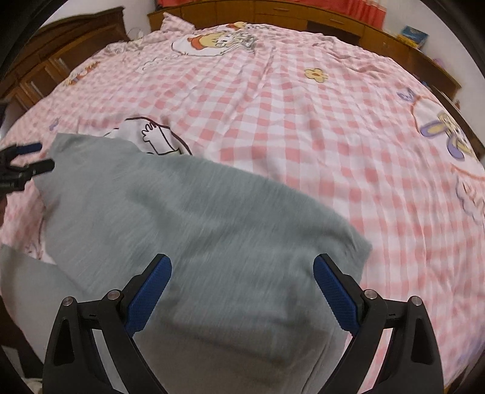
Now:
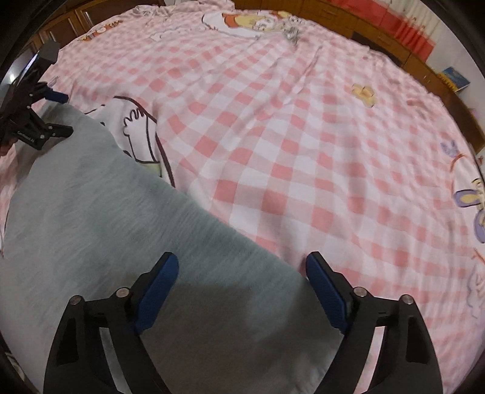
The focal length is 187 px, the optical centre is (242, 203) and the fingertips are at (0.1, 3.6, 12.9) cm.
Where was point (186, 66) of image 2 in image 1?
[176, 87]
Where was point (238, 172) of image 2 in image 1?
[232, 142]
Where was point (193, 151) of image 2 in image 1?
[199, 138]
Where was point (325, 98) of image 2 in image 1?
[283, 86]
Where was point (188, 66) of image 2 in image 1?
[177, 87]
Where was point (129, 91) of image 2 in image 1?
[139, 112]
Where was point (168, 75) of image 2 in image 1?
[165, 96]
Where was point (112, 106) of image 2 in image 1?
[126, 126]
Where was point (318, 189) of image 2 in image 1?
[287, 140]
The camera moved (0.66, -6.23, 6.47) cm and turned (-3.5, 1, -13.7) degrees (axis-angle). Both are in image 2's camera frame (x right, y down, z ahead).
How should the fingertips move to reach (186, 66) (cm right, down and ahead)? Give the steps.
Match in image 1: (176, 87)
Lens distortion: too large to triangulate
Estimated depth ≈ 19.7 cm
Right of the camera ≈ -7.7 cm
Down from the camera ≈ -18.9 cm
Offset = (right, down, depth) − fingertips = (-7.7, -18.9, 19.7) − (0.1, 3.6, 12.9) = (-7.8, -22.5, 6.8) cm
Between the fingers? no
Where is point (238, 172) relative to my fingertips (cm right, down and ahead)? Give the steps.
Match in image 1: (232, 142)
Lens distortion: too large to triangulate
Estimated depth ≈ 14.3 cm
Right of the camera = (x − centre x) × depth / focal length = (238 − 242) × 14.3 / 187 = -0.3 cm
Down from the camera = (y − centre y) × depth / focal length = (172 − 203) × 14.3 / 187 = -2.4 cm
Offset = (right, down, depth) − fingertips = (-0.3, -2.4, 14.3) − (0.1, 3.6, 12.9) = (-0.4, -6.0, 1.4) cm
Between the fingers? no
